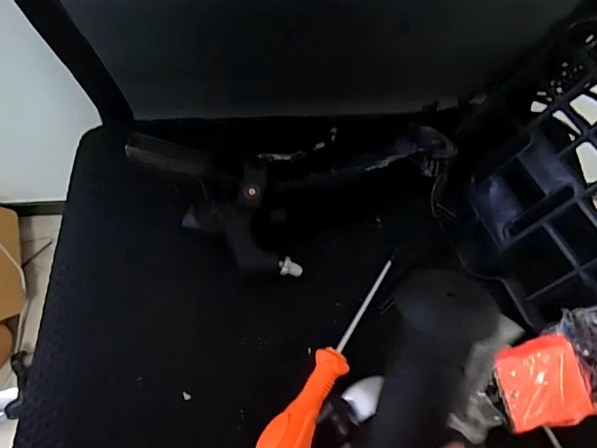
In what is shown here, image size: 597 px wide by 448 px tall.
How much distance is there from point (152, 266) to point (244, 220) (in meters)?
0.087

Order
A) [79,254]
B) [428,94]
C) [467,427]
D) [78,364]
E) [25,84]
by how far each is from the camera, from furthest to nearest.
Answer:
[25,84] → [428,94] → [79,254] → [78,364] → [467,427]

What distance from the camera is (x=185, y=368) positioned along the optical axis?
32.8 centimetres

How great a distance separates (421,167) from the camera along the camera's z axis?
1.186 feet

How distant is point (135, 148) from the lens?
1.096 feet

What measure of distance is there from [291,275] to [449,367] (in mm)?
178

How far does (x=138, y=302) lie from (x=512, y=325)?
0.262m

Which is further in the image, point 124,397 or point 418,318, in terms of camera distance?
point 124,397

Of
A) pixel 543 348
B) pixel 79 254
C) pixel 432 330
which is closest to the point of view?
pixel 432 330

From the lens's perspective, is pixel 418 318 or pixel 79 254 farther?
pixel 79 254

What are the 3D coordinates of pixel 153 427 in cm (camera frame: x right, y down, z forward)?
(-10.1, 14.1, 31.0)

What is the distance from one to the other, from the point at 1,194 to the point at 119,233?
0.645 metres

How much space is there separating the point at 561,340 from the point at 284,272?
7.48 inches

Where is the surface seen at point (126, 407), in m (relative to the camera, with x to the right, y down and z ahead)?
(-0.122, 0.130, 0.316)

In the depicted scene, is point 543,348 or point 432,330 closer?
point 432,330

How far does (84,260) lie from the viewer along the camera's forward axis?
1.185 ft

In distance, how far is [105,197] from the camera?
1.265ft

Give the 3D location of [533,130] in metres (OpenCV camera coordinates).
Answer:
(0.171, -0.068, 0.331)

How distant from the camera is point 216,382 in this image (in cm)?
32.9

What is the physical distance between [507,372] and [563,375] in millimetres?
35

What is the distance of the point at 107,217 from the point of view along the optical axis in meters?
0.376

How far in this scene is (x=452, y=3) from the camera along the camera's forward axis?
59.6 cm

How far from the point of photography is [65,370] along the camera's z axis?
32.6cm
